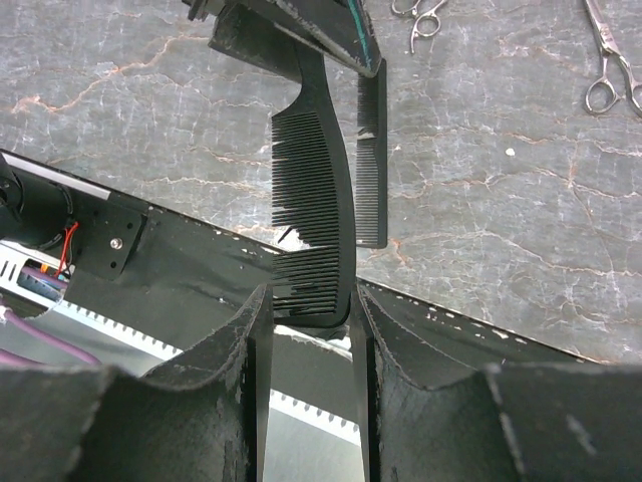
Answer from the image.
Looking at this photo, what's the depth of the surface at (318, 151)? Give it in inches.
About 6.5 inches.
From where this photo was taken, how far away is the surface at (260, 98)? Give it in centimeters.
About 38.8 centimeters.
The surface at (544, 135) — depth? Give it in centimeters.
About 34.4 centimeters.
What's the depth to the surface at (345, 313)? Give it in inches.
About 6.0 inches.
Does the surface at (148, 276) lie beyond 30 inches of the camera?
No.
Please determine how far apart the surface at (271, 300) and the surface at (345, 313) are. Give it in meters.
About 0.032 meters.
